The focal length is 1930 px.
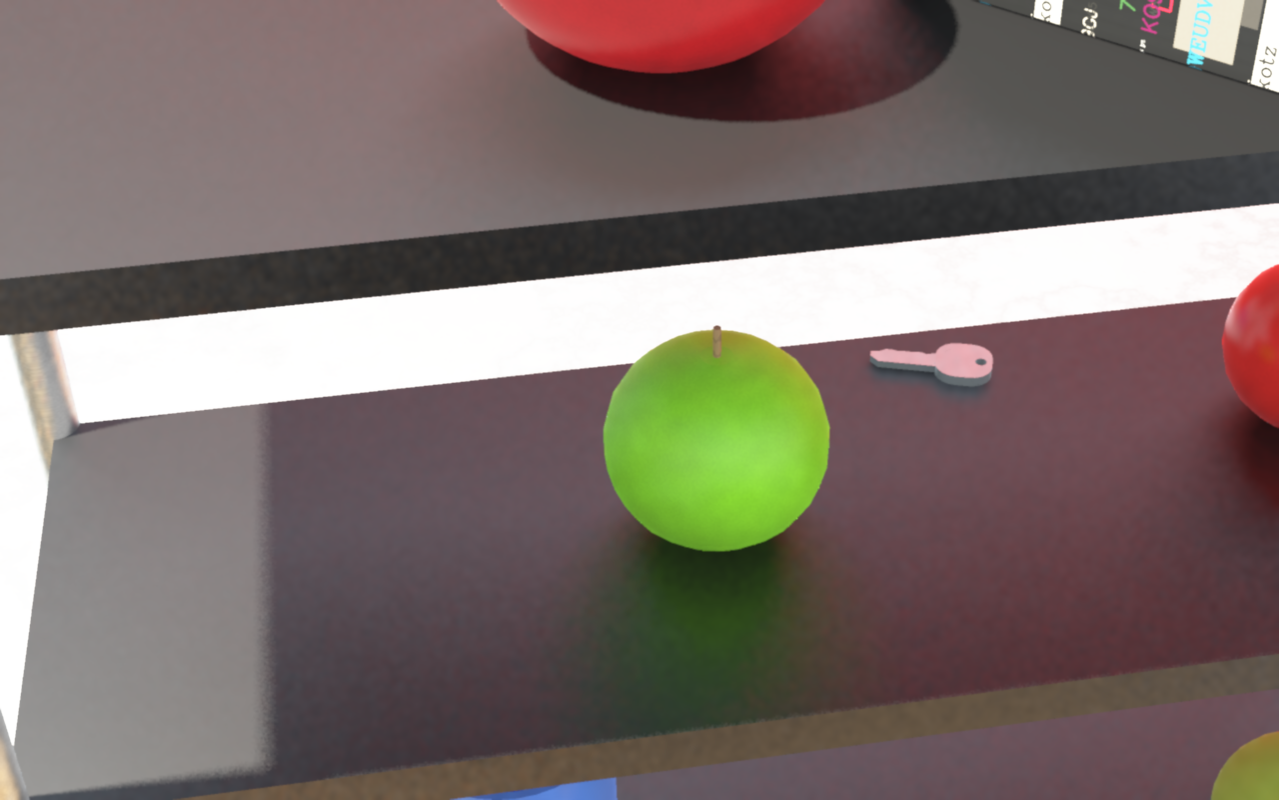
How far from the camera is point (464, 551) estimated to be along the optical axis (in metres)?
0.60

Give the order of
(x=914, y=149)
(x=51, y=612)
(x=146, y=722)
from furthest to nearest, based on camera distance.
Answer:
(x=51, y=612) > (x=146, y=722) > (x=914, y=149)

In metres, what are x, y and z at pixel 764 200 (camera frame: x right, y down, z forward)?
(0.029, -0.045, 0.440)

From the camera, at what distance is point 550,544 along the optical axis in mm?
604

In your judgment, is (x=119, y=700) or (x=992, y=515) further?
(x=992, y=515)

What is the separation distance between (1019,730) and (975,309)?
165.0cm

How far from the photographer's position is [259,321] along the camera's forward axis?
2.38 meters

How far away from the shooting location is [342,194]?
44.5cm

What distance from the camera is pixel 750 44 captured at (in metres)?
0.47

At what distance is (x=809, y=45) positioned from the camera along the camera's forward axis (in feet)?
1.64

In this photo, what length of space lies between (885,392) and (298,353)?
1740mm

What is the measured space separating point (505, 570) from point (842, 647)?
0.11 meters

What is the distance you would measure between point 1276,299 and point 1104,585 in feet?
0.37

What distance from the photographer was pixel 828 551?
1.965 ft

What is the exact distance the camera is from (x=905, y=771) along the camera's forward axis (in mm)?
751

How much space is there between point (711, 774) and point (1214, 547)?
0.24 m

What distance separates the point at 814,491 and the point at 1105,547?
94 mm

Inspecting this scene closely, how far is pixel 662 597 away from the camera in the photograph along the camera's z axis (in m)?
0.58

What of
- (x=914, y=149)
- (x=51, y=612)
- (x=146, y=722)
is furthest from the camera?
(x=51, y=612)

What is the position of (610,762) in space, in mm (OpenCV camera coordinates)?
(-8, 102, 543)

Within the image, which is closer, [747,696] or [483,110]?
[483,110]

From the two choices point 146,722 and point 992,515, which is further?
point 992,515

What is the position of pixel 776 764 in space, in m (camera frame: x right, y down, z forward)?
(0.054, 0.142, 0.755)
